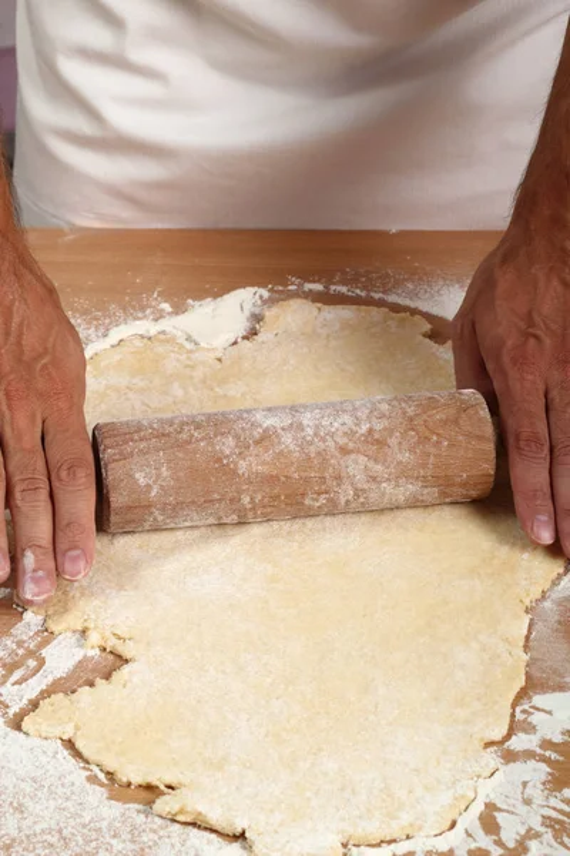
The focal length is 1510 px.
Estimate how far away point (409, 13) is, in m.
1.02
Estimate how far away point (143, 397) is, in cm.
92.7
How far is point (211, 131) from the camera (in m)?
1.08
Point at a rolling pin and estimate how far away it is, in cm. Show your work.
Location: (292, 460)
Edge pixels: (99, 480), (492, 442)
Span in pixels = sqrt((492 - 99)**2 + (480 - 442)**2) = 395 px
True span ~ 21.5 cm
Distance = focal length * true span / span in pixels = 1510 * 21.5 / 395 = 82.2 cm
